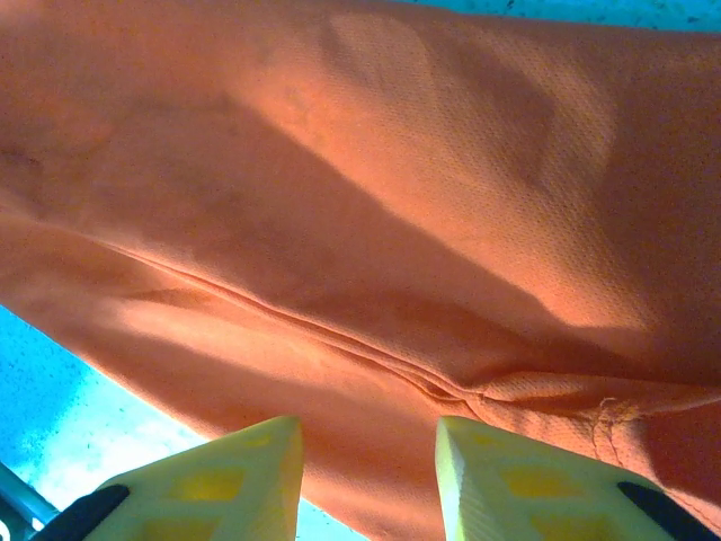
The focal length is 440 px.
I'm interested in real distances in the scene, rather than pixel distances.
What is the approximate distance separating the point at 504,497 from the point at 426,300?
10.2cm

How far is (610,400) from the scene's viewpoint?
120mm

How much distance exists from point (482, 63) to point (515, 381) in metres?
0.10

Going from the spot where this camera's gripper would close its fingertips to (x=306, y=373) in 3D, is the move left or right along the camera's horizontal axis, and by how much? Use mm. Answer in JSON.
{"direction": "left", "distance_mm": 26}

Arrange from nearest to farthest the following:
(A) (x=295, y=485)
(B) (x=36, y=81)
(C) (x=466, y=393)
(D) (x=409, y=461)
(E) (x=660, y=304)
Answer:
(A) (x=295, y=485) < (E) (x=660, y=304) < (C) (x=466, y=393) < (D) (x=409, y=461) < (B) (x=36, y=81)

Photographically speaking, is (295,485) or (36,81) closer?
(295,485)

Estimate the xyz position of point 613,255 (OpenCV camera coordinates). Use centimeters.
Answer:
(7.5, -0.6, 13.1)

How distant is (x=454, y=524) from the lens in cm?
7.8

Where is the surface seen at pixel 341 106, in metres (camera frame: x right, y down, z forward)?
(-0.008, -0.063, 0.163)

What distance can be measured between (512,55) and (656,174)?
5.5 centimetres

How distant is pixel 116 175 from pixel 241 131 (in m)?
0.08

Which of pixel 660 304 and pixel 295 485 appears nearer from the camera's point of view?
pixel 295 485

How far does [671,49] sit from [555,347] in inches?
3.64

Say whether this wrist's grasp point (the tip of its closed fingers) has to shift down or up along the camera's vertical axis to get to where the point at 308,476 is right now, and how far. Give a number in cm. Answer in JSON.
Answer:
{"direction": "down", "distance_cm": 5.6}

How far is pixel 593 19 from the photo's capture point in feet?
0.46

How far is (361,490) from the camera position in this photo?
0.620 feet

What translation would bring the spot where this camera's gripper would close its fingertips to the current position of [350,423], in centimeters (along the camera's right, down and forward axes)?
(-0.6, 3.0, 9.9)

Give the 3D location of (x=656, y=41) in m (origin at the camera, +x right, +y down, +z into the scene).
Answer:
(0.083, -0.066, 0.123)

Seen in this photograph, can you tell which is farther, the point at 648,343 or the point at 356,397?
the point at 356,397

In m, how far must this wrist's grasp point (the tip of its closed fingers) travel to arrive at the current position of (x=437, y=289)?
0.08

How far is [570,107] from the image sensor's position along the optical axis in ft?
0.44

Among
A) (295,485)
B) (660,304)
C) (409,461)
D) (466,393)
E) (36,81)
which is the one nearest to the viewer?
(295,485)

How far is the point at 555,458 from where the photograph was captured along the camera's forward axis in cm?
7.1

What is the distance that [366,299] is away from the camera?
6.71 inches

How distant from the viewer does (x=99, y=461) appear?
28.3 centimetres

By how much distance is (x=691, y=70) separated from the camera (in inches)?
4.77

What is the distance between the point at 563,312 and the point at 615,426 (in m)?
0.04
